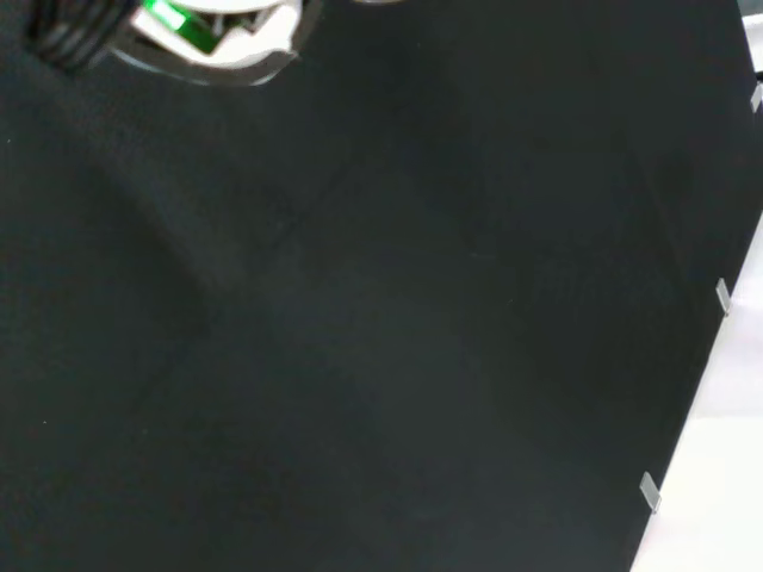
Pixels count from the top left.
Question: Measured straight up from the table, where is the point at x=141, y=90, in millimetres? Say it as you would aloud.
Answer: zero millimetres

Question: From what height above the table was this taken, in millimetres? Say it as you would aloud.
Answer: three hundred eight millimetres

